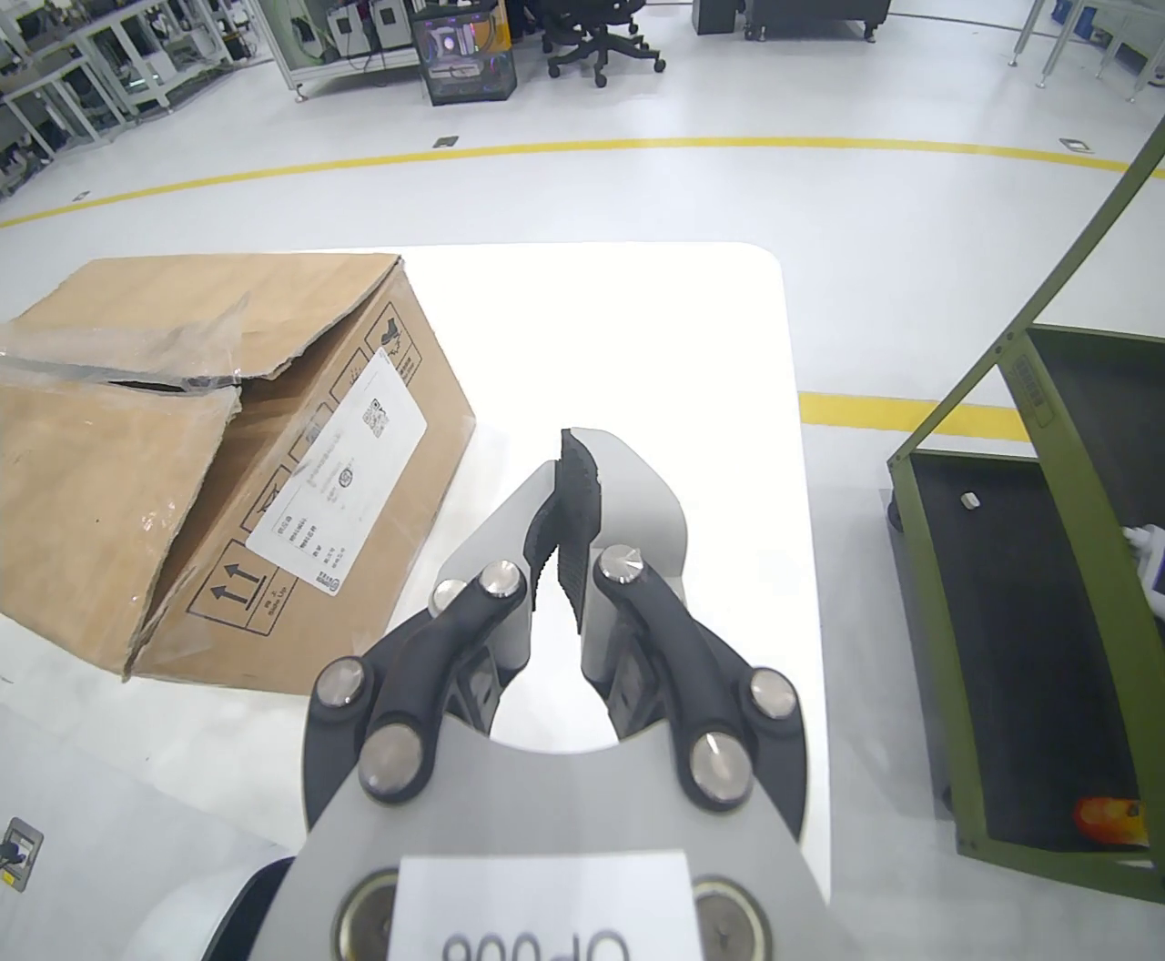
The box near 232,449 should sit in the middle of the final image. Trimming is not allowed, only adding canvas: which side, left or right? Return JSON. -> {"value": "left"}
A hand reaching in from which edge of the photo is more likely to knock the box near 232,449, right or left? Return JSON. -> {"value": "left"}
